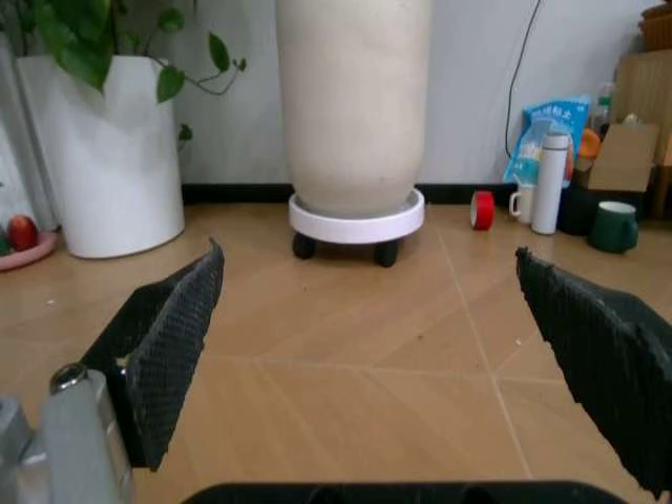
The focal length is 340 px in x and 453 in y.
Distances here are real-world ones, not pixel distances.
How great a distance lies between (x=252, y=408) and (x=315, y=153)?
0.467 m

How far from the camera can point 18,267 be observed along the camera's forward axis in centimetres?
95.9

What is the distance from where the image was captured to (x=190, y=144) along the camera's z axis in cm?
140.1

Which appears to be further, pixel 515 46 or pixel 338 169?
pixel 515 46

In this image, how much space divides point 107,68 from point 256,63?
1.924 ft

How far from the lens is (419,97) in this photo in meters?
0.824

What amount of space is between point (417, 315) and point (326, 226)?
27.9 centimetres

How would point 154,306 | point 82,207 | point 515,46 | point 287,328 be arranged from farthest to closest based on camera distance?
1. point 515,46
2. point 82,207
3. point 287,328
4. point 154,306

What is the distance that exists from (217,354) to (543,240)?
926 millimetres

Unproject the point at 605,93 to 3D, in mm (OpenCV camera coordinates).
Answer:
(871, -392, 1075)

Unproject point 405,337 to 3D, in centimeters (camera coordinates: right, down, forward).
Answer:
(13.6, 11.7, 64.6)

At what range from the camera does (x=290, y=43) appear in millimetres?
781

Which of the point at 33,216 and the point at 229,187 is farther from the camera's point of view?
the point at 229,187

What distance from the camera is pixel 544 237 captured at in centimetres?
101.1

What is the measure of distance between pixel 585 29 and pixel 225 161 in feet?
4.429

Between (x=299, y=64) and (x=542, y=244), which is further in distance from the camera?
(x=542, y=244)

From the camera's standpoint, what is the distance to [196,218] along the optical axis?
1275 millimetres

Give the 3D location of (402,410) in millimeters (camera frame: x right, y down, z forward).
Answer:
(102, 172, 504)

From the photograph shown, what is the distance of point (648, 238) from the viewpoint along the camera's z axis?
3.213 feet

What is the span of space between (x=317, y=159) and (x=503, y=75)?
79.6cm

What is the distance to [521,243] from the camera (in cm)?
100.2

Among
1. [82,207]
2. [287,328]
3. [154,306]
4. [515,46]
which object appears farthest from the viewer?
[515,46]

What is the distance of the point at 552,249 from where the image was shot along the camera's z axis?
945mm
